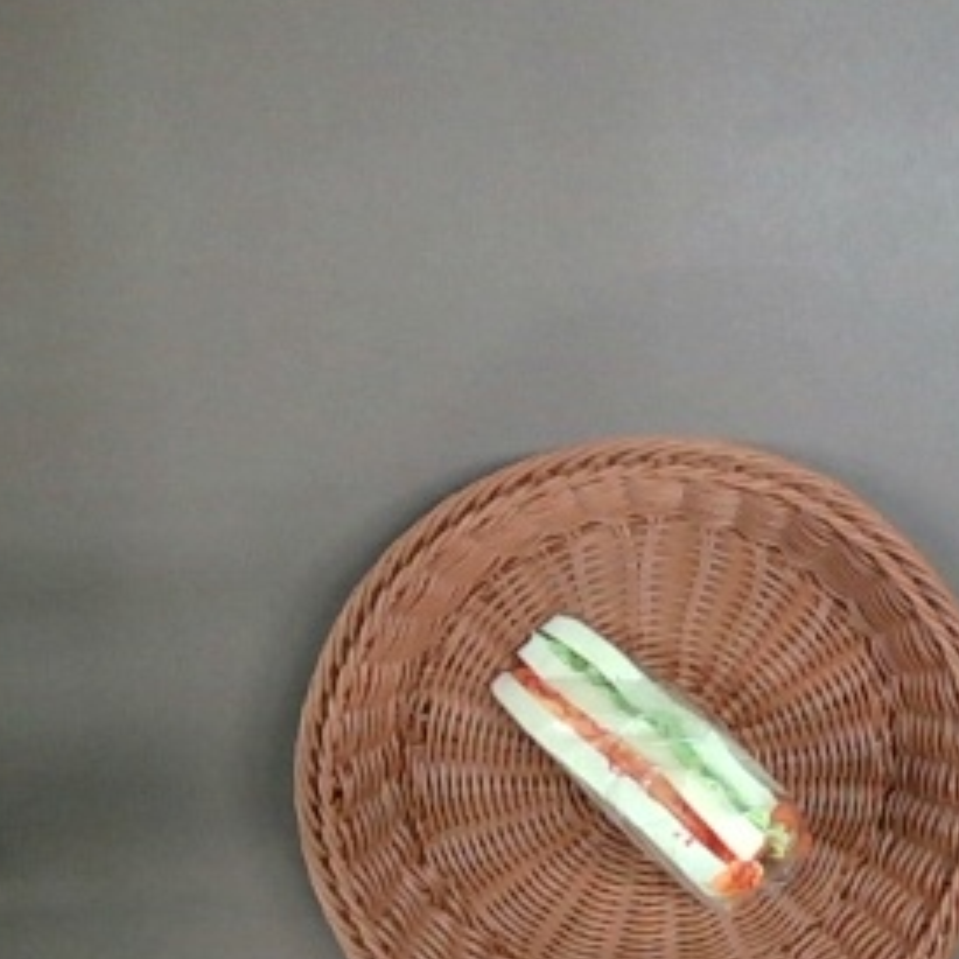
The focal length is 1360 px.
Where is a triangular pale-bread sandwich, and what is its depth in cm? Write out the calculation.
Pixel: (656, 757)
Opposite edges: (602, 809), (695, 709)
Size in pixels = √((695 - 602)² + (809 - 709)²) = 137 px
True size ≈ 5.2 cm
Distance = focal length × true size / size in pixels = 1360 × 5.2 / 137 = 51.6 cm
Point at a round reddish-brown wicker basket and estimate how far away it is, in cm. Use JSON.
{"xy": [901, 887], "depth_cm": 59.6}
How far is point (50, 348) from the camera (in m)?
0.570
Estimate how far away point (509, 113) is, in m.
0.560
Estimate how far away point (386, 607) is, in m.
0.547
